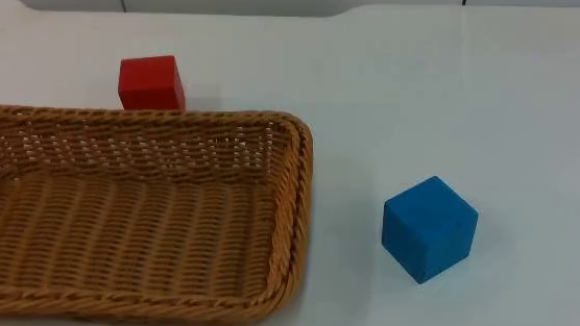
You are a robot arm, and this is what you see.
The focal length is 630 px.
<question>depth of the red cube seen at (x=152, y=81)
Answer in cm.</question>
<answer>57.0 cm</answer>
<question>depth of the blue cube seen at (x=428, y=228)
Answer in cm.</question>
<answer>45.3 cm</answer>
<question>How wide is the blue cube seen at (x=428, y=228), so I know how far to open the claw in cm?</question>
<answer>6.9 cm</answer>
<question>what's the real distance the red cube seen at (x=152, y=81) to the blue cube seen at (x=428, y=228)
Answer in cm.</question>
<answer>28.9 cm</answer>
